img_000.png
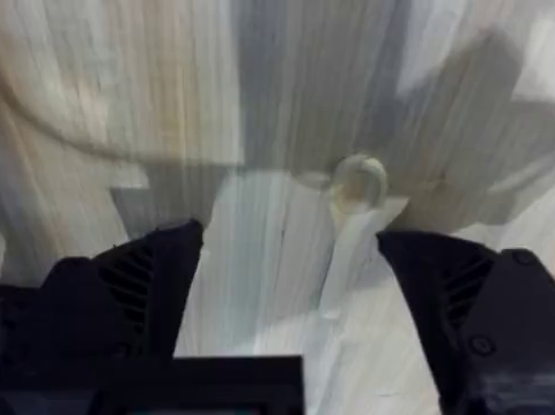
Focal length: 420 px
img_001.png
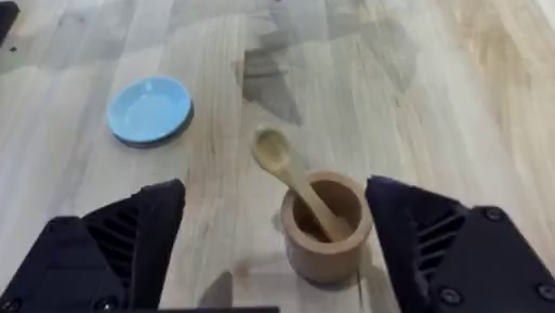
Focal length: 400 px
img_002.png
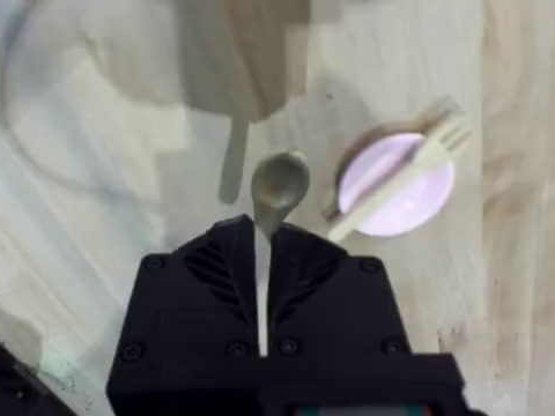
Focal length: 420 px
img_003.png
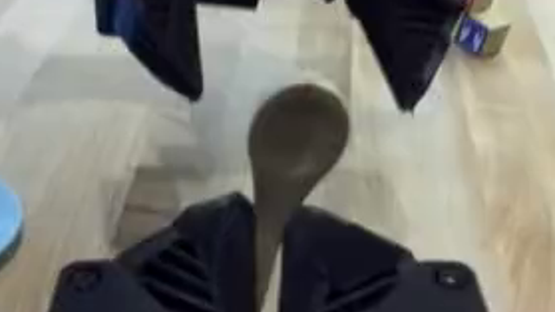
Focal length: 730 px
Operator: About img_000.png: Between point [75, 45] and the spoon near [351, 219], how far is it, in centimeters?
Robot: 12.9 cm
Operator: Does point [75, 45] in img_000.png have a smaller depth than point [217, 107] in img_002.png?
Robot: Yes
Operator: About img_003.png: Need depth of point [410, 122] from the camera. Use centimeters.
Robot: 54.9 cm
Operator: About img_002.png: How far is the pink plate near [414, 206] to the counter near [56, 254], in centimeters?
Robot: 25.3 cm
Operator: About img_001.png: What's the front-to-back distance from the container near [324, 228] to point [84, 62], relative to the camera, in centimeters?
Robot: 16.3 cm
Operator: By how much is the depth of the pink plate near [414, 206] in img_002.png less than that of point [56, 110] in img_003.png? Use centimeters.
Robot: 17.8 cm
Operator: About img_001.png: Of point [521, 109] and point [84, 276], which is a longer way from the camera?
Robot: Point [521, 109]
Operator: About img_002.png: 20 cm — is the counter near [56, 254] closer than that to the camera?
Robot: No
